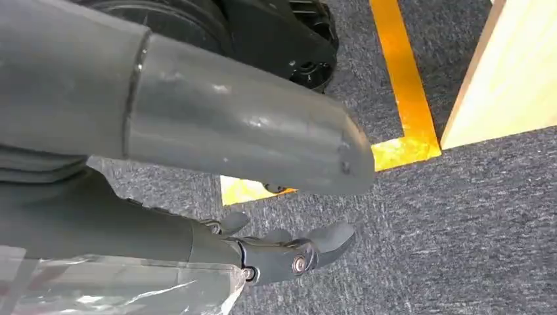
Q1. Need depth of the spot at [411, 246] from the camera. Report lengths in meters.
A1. Estimated at 0.578m.

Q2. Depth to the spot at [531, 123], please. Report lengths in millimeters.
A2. Its depth is about 502mm.

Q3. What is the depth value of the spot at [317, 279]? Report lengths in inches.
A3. Around 25.0in.

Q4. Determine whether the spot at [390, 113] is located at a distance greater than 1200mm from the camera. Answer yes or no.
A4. No

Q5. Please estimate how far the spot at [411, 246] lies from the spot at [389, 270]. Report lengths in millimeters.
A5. It's about 68mm.

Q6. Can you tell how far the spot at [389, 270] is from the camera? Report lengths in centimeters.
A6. It's roughly 58.4cm from the lens.

